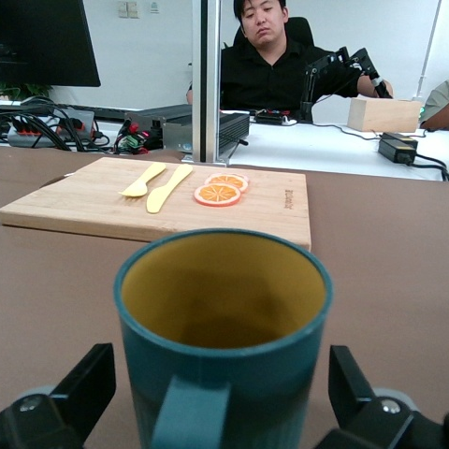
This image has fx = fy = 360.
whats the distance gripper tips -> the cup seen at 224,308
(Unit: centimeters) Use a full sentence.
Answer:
Measured at the fingertips, my distance to the cup seen at 224,308 is 2.6 cm.
